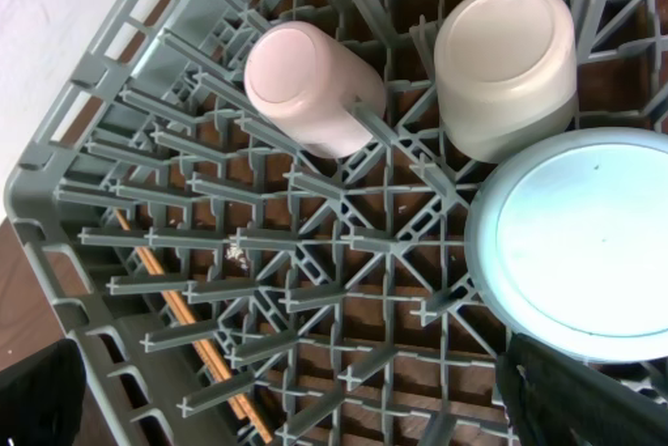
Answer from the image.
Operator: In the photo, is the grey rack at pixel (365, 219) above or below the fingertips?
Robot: The grey rack at pixel (365, 219) appears above the fingertips in the photo.
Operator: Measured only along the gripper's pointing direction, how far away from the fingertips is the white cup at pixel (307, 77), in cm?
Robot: The white cup at pixel (307, 77) is 17.6cm ahead.
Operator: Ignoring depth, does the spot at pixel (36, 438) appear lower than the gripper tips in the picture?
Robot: Yes.
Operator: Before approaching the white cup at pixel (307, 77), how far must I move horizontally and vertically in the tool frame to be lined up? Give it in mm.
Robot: It's 11mm to the right and 45mm up.
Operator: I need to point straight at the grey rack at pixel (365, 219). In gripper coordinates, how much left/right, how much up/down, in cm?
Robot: Move 5.7cm to the right and 5.7cm down.
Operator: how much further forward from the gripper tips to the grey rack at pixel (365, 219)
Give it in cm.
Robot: Still 21.1cm.
